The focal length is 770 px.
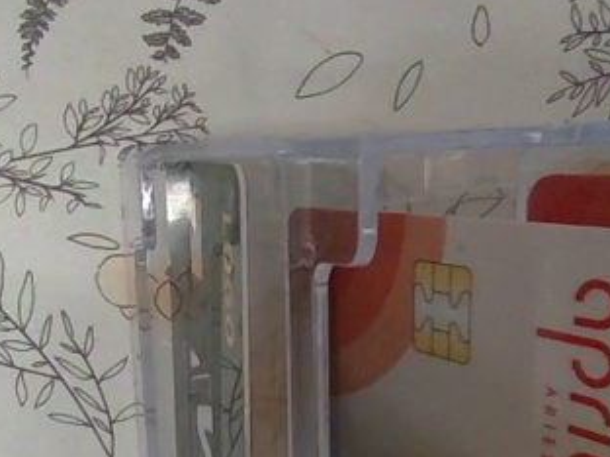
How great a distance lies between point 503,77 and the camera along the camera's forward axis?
0.452ft

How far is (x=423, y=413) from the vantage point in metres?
0.09

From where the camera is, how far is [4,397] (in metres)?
0.13

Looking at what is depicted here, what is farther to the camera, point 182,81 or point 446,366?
point 182,81

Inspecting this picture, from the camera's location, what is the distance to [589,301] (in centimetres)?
7.5

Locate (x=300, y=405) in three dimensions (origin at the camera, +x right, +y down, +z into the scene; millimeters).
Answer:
(-1, 25, 106)

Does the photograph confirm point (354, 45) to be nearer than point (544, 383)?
No

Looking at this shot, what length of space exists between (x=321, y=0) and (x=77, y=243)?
0.190 feet

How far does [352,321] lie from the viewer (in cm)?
10.0

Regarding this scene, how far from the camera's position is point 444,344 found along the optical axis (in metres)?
0.09

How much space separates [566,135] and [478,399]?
0.07 m

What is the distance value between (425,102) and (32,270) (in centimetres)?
7.4

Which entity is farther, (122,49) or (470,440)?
(122,49)

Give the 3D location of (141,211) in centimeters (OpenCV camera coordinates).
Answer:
(-2.8, -0.3, 13.1)

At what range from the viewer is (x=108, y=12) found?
0.13 meters

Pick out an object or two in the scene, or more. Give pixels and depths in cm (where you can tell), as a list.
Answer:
- clear tray [225, 286]
- credit cards [509, 424]: 8.3 cm

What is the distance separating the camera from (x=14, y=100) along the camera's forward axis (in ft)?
0.41

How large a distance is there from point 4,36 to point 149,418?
2.80 inches
